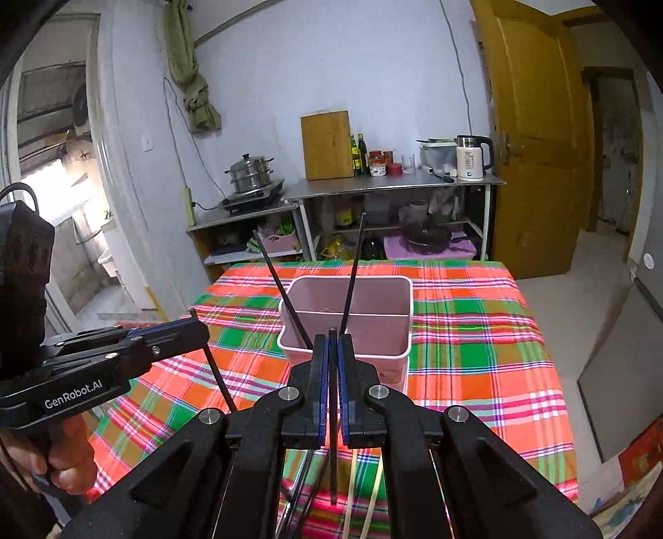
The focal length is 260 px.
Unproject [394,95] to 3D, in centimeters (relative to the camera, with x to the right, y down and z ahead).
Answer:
(41.2, -116.5, 127.7)

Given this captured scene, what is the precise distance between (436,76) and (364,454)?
1.873 metres

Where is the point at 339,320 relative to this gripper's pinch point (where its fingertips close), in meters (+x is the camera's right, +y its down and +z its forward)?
(0.011, 0.012, 0.163)

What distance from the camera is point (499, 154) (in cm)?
107.6

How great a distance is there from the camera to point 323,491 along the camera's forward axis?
0.700 feet

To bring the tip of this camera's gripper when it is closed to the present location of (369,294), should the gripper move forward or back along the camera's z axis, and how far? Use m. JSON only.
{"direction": "forward", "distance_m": 0.190}

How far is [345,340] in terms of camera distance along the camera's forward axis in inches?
4.52

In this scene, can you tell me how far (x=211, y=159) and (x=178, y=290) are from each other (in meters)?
0.990

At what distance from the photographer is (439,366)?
328 millimetres

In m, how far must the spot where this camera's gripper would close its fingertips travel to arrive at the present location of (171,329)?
0.098

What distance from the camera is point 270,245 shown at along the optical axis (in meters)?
1.426

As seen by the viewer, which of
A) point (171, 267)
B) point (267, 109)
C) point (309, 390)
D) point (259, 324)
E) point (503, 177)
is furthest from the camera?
point (267, 109)

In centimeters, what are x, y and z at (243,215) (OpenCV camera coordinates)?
(-47.4, -34.6, 131.6)

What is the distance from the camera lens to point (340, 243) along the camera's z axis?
174.1 cm

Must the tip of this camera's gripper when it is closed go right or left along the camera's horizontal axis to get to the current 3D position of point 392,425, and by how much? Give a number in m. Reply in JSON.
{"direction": "right", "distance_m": 0.017}

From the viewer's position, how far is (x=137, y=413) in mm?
315

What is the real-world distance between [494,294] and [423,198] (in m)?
1.293

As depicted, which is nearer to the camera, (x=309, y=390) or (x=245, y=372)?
(x=309, y=390)

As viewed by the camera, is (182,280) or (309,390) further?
(182,280)

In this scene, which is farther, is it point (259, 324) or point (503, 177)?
point (503, 177)

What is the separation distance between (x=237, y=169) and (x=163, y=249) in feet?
2.107

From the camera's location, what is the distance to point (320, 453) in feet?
0.843

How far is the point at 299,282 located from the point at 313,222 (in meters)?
1.251

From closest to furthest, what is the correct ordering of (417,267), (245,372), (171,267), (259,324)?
(245,372)
(259,324)
(417,267)
(171,267)

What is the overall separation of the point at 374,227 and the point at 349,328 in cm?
141.3

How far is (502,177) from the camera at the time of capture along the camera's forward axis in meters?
1.123

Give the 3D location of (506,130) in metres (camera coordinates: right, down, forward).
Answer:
(0.985, -0.820, 0.981)
